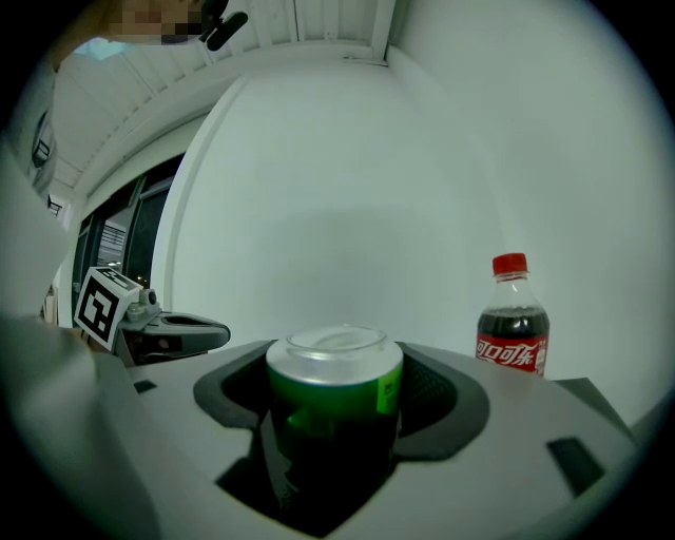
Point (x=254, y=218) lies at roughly 40.6cm from the camera.
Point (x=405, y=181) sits 43.3cm from the camera.
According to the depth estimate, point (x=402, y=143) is 46.1cm from the camera.
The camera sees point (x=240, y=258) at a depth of 38.8cm.
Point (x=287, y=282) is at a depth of 38.3cm.
